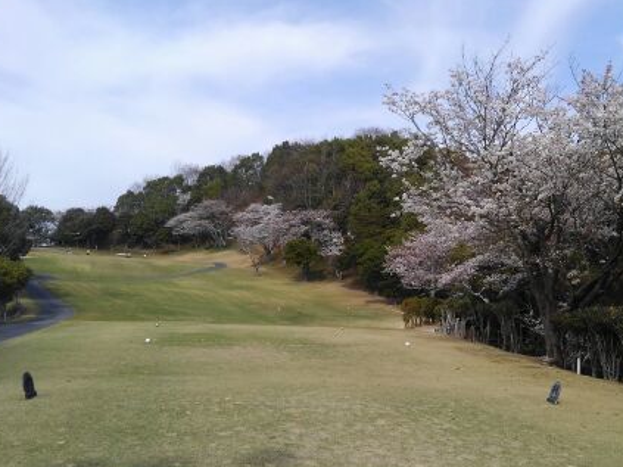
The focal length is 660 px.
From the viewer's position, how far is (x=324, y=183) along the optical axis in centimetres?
6977

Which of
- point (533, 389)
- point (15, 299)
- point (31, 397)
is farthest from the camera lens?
point (15, 299)

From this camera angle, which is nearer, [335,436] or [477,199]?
[335,436]

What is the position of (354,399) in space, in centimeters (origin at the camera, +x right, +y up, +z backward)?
(73, -280, -1109)

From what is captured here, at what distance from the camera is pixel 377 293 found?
53.2 m

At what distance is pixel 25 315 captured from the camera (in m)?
35.3

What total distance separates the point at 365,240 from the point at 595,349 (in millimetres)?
36474

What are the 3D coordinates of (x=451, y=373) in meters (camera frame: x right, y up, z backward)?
(3.46, -3.46, -16.10)

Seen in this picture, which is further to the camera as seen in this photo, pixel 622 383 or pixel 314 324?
pixel 314 324

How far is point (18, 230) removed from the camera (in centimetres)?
4090

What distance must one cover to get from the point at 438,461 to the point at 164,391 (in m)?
5.86

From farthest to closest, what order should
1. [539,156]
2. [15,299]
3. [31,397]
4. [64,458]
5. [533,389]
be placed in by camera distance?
1. [15,299]
2. [539,156]
3. [533,389]
4. [31,397]
5. [64,458]

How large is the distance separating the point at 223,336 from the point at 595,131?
14760 millimetres

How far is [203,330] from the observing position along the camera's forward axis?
89.1 ft

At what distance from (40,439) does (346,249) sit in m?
48.6

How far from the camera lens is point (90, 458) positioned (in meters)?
7.28

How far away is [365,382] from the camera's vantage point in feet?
45.1

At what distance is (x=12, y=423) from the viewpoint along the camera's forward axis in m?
9.02

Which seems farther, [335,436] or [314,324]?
[314,324]

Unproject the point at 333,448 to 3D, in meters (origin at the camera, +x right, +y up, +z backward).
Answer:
(0.27, -2.56, -7.88)

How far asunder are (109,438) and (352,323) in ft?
110

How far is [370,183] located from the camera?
59.2 m

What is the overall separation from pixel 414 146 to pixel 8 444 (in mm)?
14305
